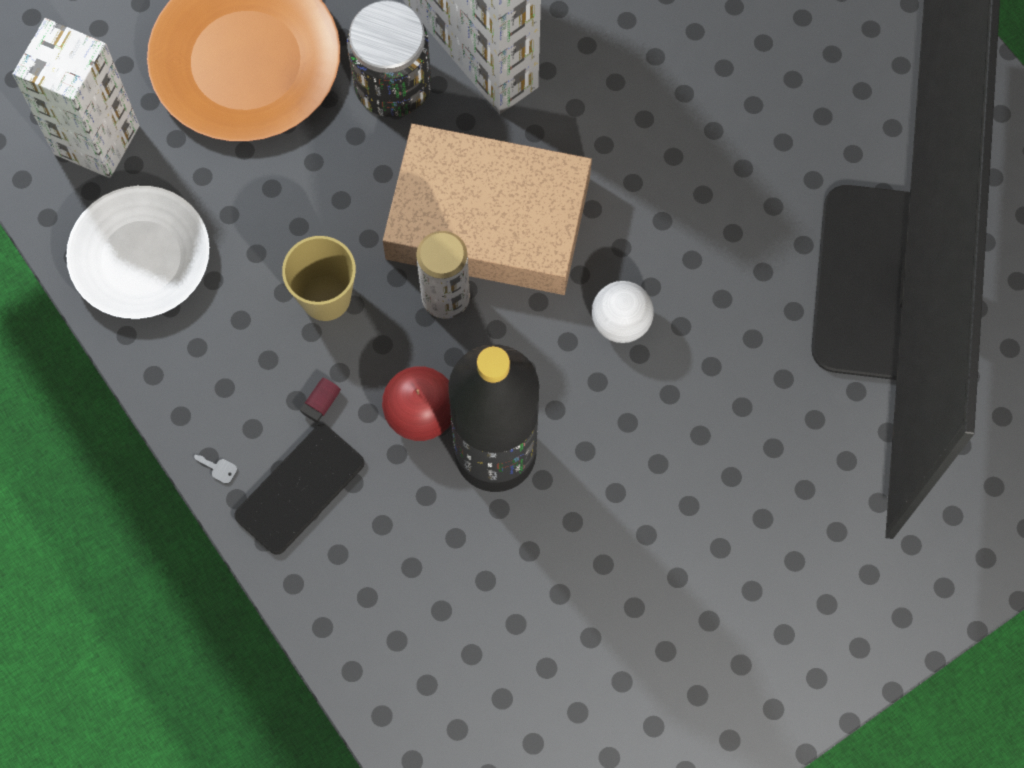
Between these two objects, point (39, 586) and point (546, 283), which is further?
point (39, 586)

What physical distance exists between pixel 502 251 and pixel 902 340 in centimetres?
43.5

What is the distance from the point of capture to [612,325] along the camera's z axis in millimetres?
2184

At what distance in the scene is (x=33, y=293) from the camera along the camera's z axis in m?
2.93

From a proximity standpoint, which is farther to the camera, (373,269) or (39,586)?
(39,586)

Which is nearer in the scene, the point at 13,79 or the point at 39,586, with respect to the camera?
the point at 13,79

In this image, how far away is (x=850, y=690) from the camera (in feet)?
6.96

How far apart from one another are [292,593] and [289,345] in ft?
0.90

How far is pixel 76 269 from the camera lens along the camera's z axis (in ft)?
7.35

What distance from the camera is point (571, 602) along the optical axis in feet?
7.05

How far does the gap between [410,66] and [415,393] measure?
14.27 inches

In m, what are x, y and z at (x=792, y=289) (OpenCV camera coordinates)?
(0.309, -0.104, 2.255)

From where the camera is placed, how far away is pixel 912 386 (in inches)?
79.40

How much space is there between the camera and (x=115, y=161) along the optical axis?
7.503ft

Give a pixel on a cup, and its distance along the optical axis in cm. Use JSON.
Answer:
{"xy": [320, 276], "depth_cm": 225.5}

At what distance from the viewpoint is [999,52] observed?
234.2 cm

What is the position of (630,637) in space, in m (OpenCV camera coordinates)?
(0.124, 0.265, 2.138)

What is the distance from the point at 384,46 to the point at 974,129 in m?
0.68
